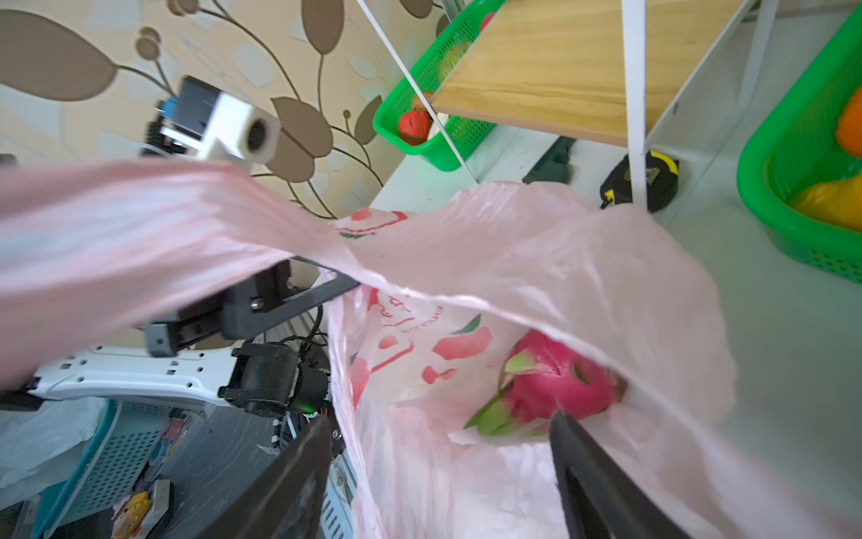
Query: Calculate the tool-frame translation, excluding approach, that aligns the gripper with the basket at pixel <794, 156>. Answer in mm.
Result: right: 314 millimetres / up: 46 millimetres
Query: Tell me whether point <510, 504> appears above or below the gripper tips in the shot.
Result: below
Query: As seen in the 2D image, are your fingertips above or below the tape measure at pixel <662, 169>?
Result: below
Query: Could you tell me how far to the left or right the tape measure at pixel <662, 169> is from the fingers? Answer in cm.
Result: right: 25.0 centimetres
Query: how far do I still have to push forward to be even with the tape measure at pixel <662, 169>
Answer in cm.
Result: 28.1 centimetres
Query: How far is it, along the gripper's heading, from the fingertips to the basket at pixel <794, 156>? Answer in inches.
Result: 8.3 inches
